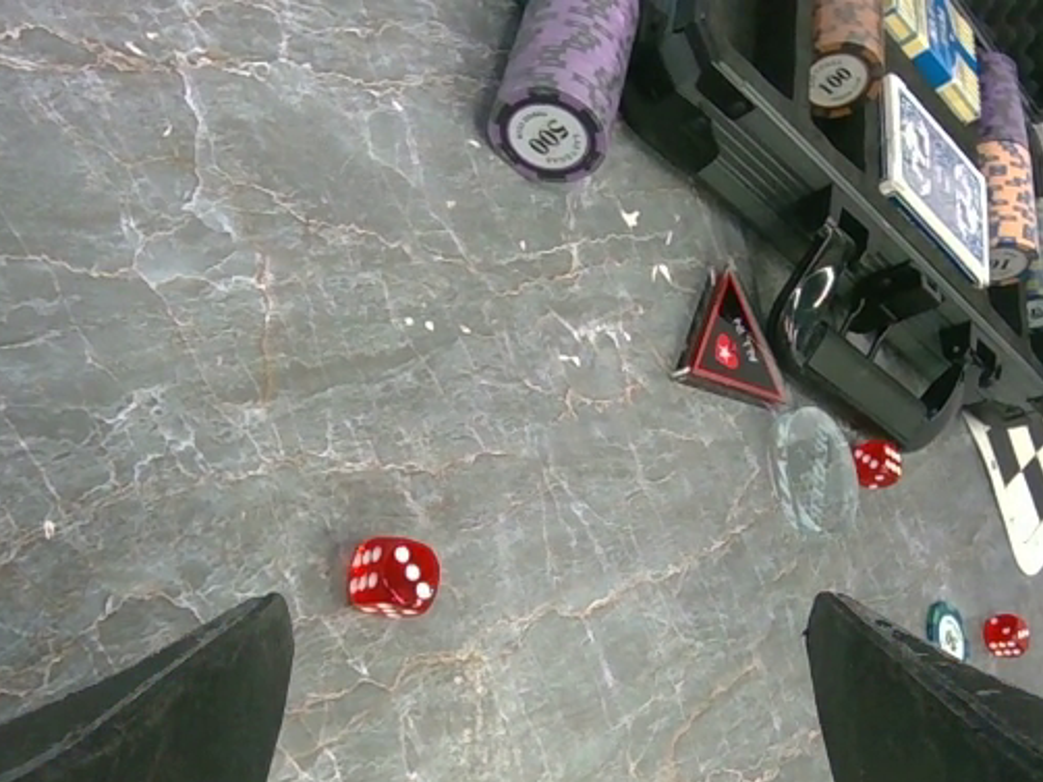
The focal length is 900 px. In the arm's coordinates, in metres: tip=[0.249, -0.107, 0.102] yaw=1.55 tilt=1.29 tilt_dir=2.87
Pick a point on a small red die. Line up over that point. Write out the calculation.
Small red die: at (392, 573)
Where the gripper would land: (291, 670)
Gap right in the picture ≈ 0.017 m
Gap up in the picture ≈ 0.024 m
Picture right, in the arm's axes = (cos(yaw), sin(yaw)) = (cos(1.55), sin(1.55)) = (0.021, 1.000)
Picture up, in the arm's axes = (-sin(yaw), cos(yaw)) = (-1.000, 0.021)
Move = gap right * picture right + gap up * picture up = 0.017 * (0.021, 1.000) + 0.024 * (-1.000, 0.021) = (-0.024, 0.018) m
Goal = tip + move = (0.249, -0.107) + (-0.024, 0.018) = (0.225, -0.089) m
Length of the move = sqrt((-0.024)^2 + 0.018^2) = 0.030 m
Lined up to begin with (within 0.02 m)? 0.030 >= 0.02, so no
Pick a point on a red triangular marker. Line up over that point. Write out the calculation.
Red triangular marker: at (728, 343)
Where the gripper would land: (291, 670)
Gap right in the picture ≈ 0.171 m
Gap up in the picture ≈ 0.144 m
Picture right, in the arm's axes = (cos(yaw), sin(yaw)) = (cos(1.55), sin(1.55)) = (0.021, 1.000)
Picture up, in the arm's axes = (-sin(yaw), cos(yaw)) = (-1.000, 0.021)
Move = gap right * picture right + gap up * picture up = 0.171 * (0.021, 1.000) + 0.144 * (-1.000, 0.021) = (-0.140, 0.174) m
Goal = tip + move = (0.249, -0.107) + (-0.140, 0.174) = (0.109, 0.067) m
Length of the move = sqrt((-0.140)^2 + 0.174^2) = 0.223 m
Lined up to begin with (within 0.02 m)? 0.223 >= 0.02, so no
